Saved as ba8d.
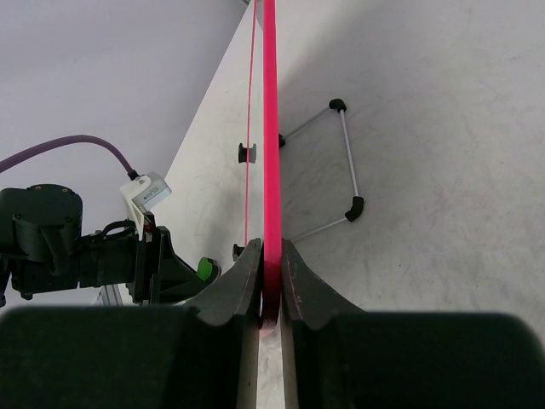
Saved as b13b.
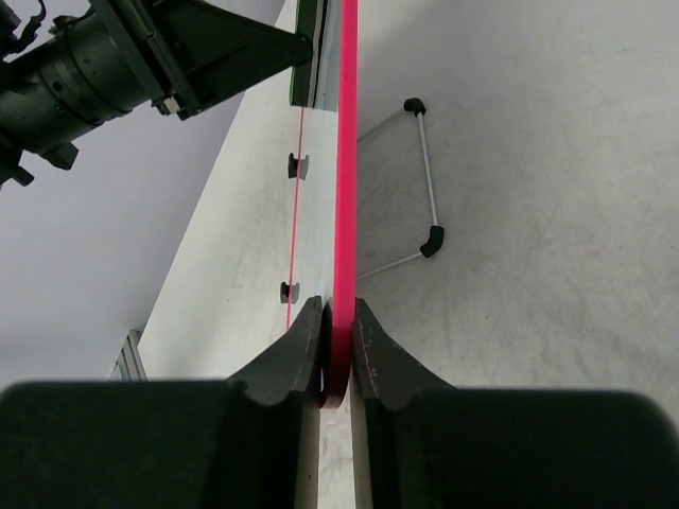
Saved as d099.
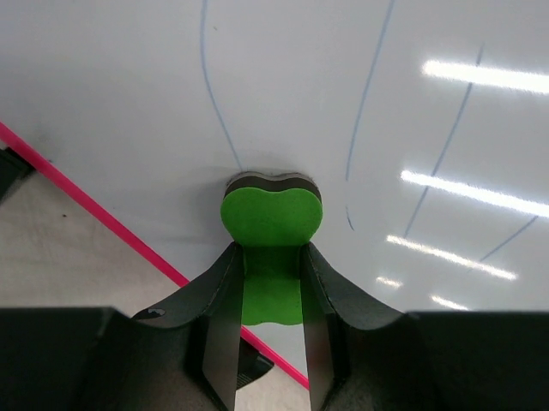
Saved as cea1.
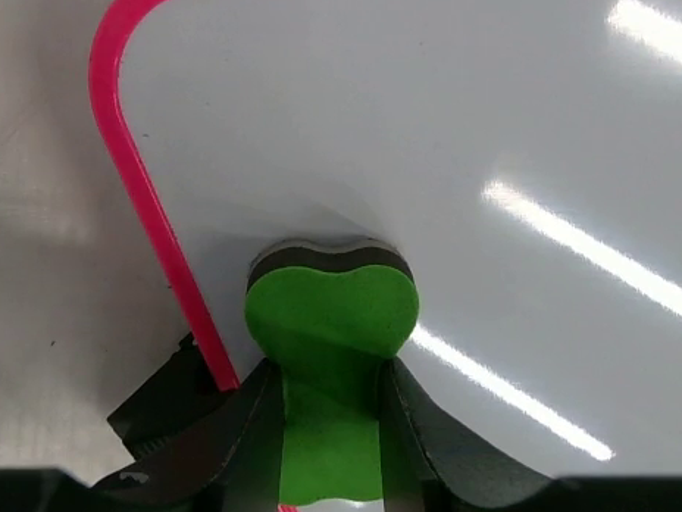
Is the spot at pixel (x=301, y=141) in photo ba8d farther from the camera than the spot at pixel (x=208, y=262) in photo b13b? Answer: No
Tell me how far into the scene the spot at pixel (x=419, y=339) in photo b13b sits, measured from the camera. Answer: Roughly 31.0 cm
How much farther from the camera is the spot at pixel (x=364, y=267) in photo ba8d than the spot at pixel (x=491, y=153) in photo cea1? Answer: 16.9 cm
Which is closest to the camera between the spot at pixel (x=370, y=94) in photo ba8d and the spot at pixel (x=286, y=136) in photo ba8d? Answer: The spot at pixel (x=370, y=94) in photo ba8d
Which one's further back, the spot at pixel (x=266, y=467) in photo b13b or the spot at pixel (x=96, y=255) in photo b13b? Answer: The spot at pixel (x=96, y=255) in photo b13b
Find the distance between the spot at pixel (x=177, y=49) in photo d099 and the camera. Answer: Roughly 11.3 cm
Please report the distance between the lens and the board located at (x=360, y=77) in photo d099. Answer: Roughly 12.1 cm
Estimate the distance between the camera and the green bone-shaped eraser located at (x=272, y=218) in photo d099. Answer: Roughly 12.9 cm
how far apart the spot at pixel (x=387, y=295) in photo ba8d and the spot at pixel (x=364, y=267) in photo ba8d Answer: Roughly 3.4 cm
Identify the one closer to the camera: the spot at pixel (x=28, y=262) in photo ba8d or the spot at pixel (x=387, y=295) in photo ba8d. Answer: The spot at pixel (x=387, y=295) in photo ba8d
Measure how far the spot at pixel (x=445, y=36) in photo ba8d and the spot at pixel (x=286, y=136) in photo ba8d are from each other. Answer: Roughly 21.0 cm
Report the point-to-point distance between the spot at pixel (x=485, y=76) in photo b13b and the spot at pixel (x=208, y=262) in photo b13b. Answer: Roughly 46.3 cm
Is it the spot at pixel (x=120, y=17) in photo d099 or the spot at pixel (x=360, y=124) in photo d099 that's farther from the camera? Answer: The spot at pixel (x=360, y=124) in photo d099
